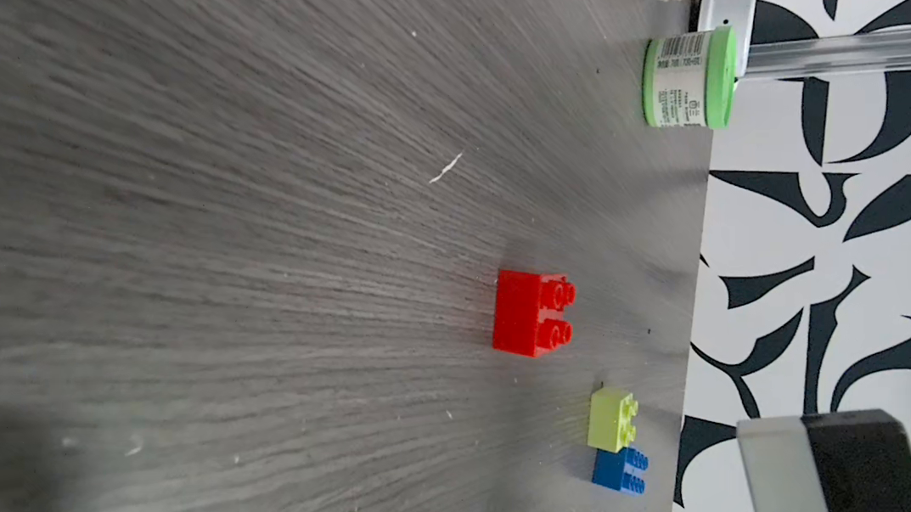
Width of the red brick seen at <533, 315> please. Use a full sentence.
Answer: A gripper closing on the red brick seen at <533, 315> needs an opening of about 31 millimeters.
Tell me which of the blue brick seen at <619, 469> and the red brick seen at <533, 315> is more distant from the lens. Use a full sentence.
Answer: Looking at the blue brick seen at <619, 469> and the red brick seen at <533, 315>, the one further back is the blue brick.
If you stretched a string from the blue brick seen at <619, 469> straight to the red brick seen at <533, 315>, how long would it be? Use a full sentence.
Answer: The distance from the blue brick seen at <619, 469> to the red brick seen at <533, 315> is 211 millimeters.
